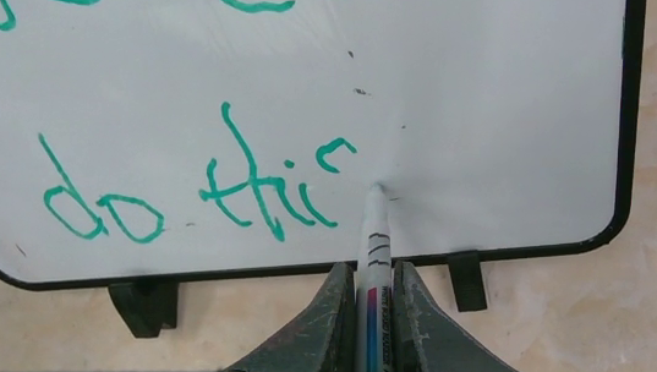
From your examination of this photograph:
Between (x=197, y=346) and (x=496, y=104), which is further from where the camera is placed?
(x=197, y=346)

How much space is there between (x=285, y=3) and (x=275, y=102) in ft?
0.117

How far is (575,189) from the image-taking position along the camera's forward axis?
0.607 feet

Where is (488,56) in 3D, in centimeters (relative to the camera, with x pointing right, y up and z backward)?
(5.2, 4.1, -16.6)

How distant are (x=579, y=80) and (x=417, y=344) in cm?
11.8

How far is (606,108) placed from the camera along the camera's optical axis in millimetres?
166

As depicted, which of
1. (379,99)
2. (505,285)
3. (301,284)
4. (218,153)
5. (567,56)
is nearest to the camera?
(567,56)

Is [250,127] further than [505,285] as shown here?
No

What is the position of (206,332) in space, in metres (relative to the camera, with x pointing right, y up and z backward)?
(-0.060, -0.073, -0.271)

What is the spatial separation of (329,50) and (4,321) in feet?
0.812

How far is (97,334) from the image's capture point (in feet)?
0.942

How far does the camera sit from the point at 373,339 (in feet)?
0.343

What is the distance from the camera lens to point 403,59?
6.80 inches

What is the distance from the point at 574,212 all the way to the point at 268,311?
0.152 m

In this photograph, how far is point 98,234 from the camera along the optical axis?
253 millimetres

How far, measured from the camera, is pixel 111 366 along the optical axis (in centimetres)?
27.9

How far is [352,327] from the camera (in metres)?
0.103

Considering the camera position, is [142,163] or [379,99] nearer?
[379,99]

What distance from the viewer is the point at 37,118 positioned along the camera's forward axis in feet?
0.726

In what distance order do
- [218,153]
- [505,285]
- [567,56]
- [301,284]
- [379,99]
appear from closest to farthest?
[567,56]
[379,99]
[218,153]
[505,285]
[301,284]

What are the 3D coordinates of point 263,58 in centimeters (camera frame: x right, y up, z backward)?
(-2.1, 4.3, -18.4)

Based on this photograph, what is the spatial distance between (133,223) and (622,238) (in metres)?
0.221
